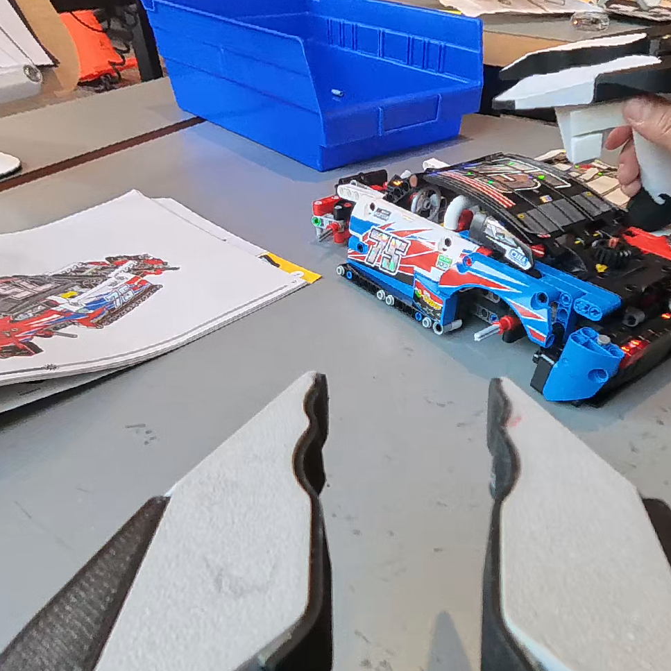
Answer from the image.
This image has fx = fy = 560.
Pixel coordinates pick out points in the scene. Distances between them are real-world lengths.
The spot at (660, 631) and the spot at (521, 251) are 23.2 centimetres apart.
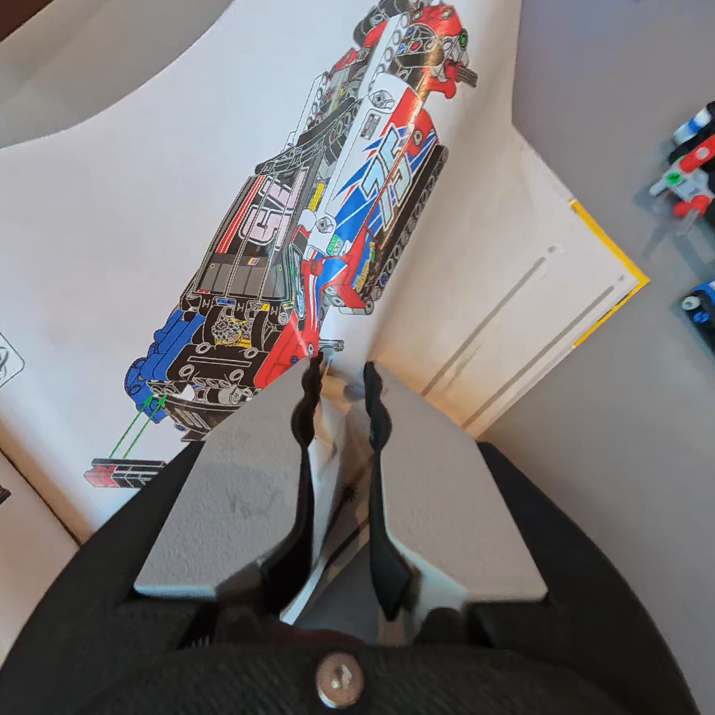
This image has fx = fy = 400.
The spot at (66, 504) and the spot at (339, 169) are 14.8 centimetres apart.
